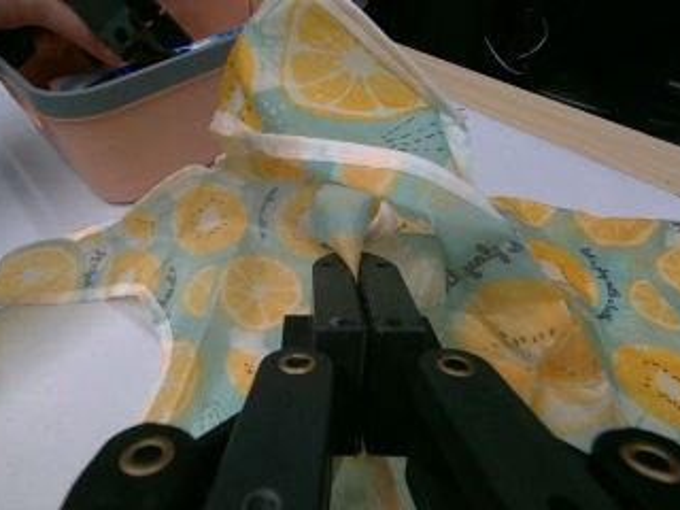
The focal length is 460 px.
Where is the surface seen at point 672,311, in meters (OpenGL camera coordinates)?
(0.167, -0.029, -0.246)

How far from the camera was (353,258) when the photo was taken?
0.118 metres

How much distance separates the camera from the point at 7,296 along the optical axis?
0.251 meters

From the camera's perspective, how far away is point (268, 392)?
65 mm

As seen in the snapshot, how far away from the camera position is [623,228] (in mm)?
274

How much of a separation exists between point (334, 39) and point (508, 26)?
1.581 metres

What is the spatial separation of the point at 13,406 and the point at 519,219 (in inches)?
11.55

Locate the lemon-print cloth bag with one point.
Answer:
[532,309]

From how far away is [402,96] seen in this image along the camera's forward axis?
0.159 metres

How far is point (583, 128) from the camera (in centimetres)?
40.6

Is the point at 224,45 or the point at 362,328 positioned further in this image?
the point at 224,45

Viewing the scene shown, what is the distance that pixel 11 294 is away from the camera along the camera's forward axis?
0.825ft

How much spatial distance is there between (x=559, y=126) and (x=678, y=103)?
160.0 centimetres

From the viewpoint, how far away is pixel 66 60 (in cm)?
36.6

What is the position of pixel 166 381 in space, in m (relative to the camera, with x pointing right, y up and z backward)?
(-0.085, -0.062, -0.218)

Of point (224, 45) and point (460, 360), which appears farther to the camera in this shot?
point (224, 45)

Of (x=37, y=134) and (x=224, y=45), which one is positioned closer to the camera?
(x=224, y=45)

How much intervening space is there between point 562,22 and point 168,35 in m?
1.526
